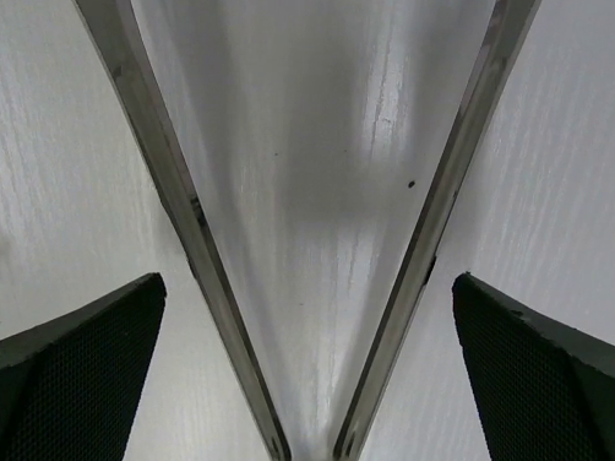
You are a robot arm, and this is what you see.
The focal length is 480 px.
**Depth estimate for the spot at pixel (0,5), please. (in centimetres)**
12.6 centimetres, roughly.

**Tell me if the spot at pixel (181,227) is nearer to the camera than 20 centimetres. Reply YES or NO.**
YES

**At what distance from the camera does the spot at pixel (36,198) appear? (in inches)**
It's roughly 6.0 inches from the lens.

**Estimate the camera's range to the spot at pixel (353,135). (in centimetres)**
14.4 centimetres from the camera.

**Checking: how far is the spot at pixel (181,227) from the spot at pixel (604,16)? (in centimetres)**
Somewhere around 14.0 centimetres.

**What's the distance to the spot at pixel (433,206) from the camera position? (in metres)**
Estimated at 0.156 metres.

